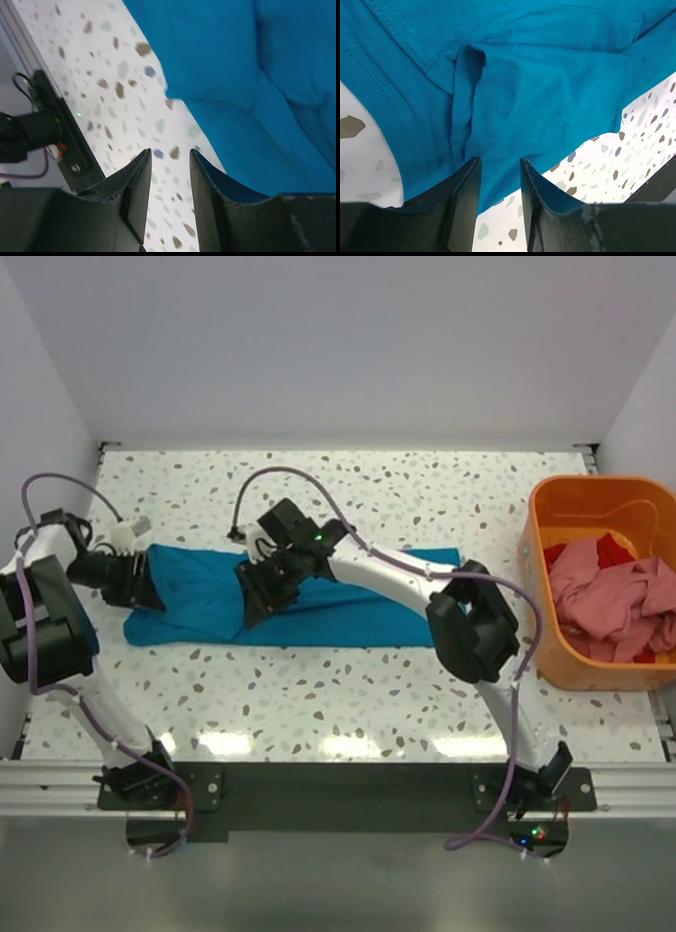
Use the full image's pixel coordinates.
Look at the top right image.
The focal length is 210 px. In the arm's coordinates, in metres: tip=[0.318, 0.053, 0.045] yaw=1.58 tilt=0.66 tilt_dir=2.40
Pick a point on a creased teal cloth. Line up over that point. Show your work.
Creased teal cloth: pixel (550, 78)
Where the gripper would land: (487, 147)
Offset right in the image ≈ 0.055 m
Offset up in the image ≈ 0.052 m
Image right, in the arm's axes = (cos(yaw), sin(yaw)) = (cos(1.58), sin(1.58)) = (-0.009, 1.000)
Image up, in the arm's axes = (-sin(yaw), cos(yaw)) = (-1.000, -0.009)
Move = offset right × image right + offset up × image up = 0.055 × (-0.009, 1.000) + 0.052 × (-1.000, -0.009) = (-0.052, 0.055) m
Target = tip + move = (0.318, 0.053) + (-0.052, 0.055) = (0.266, 0.108) m
Distance to move = √((-0.052)² + 0.055²) = 0.076 m
Lined up to begin with (within 0.02 m)? 0.076 ≥ 0.02, so no
